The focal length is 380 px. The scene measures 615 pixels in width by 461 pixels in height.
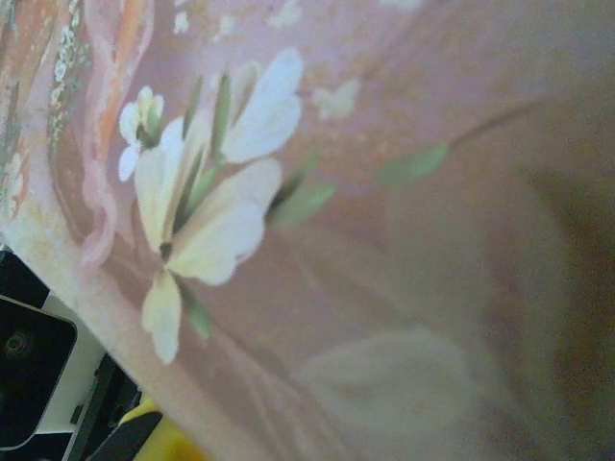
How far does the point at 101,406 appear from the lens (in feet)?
0.454

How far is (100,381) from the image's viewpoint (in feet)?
0.469

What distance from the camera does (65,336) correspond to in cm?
12.8

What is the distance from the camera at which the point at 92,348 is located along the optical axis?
5.57 inches

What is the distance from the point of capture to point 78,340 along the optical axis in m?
0.135

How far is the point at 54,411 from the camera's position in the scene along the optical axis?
0.447 ft

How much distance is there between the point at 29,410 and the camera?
4.75 inches

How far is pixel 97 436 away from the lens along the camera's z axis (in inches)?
5.36

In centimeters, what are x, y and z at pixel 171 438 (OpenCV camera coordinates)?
(-2.1, 3.2, 5.6)

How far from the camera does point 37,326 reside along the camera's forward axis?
4.69 inches

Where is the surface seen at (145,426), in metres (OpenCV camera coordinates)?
(-0.026, 0.032, 0.059)
